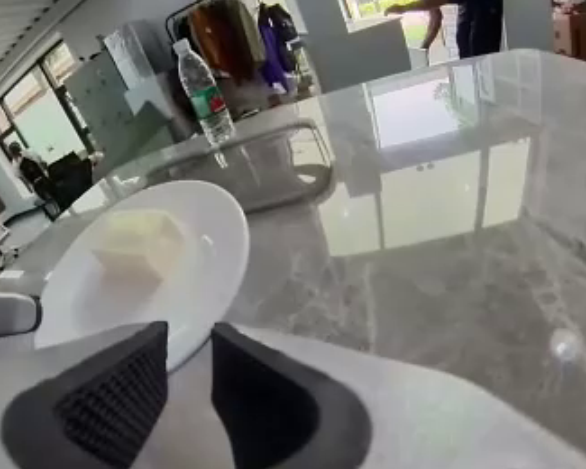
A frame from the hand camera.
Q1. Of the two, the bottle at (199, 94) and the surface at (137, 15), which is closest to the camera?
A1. Looks like the bottle at (199, 94).

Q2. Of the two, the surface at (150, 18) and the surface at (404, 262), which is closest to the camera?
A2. Looks like the surface at (404, 262).

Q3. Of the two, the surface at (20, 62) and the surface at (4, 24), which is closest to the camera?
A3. Looks like the surface at (4, 24).

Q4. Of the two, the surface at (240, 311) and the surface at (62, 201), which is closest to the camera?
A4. Looks like the surface at (240, 311).

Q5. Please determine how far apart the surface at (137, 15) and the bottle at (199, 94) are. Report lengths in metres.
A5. Close to 3.17 m.

